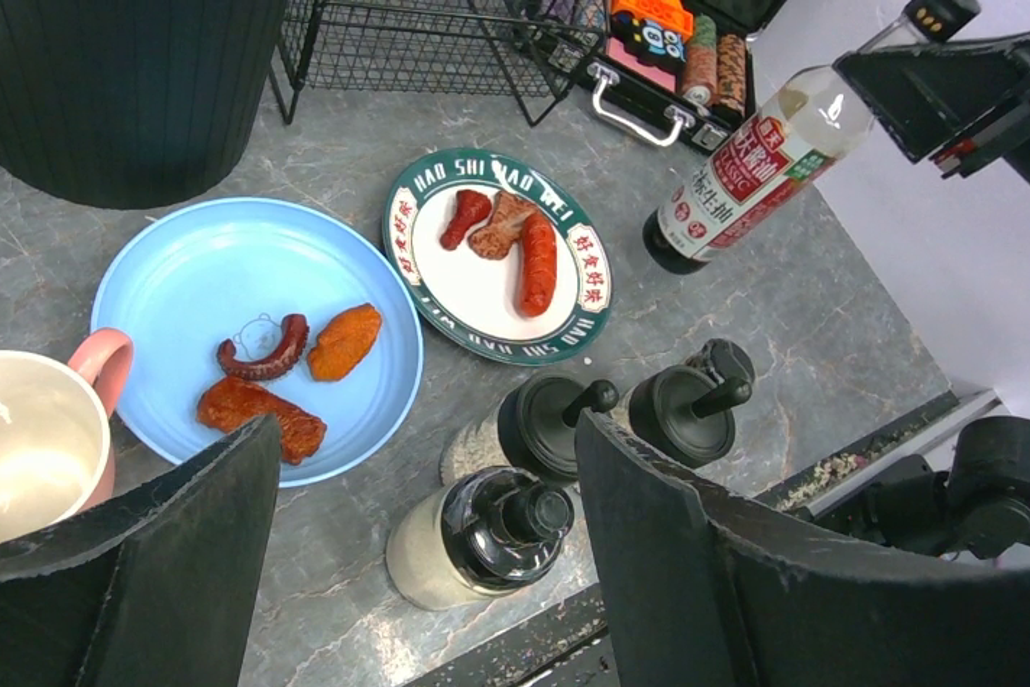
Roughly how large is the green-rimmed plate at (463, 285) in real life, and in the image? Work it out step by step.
Real size: about 19.6 cm
Edge pixels: (392, 191), (603, 323)
Apparent size = sqrt((603 - 392)^2 + (323 - 191)^2) = 249 px
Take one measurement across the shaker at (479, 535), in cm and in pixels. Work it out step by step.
Real size: about 5.6 cm
Edge pixels: (455, 483), (506, 593)
Apparent size = sqrt((506 - 455)^2 + (593 - 483)^2) = 121 px
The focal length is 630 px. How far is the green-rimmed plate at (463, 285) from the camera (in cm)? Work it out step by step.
Depth = focal length * real size / apparent size = 630 * 19.6 / 249 = 49.6 cm
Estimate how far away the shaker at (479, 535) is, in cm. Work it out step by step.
Depth = focal length * real size / apparent size = 630 * 5.6 / 121 = 29.2 cm
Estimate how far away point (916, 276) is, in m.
0.743
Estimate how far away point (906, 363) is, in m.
0.674
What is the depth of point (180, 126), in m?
0.368
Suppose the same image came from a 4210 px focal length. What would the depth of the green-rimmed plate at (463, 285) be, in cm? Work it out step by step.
Depth = focal length * real size / apparent size = 4210 * 19.6 / 249 = 331.4 cm
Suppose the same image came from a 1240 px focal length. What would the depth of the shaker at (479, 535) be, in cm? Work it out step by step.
Depth = focal length * real size / apparent size = 1240 * 5.6 / 121 = 57.4 cm
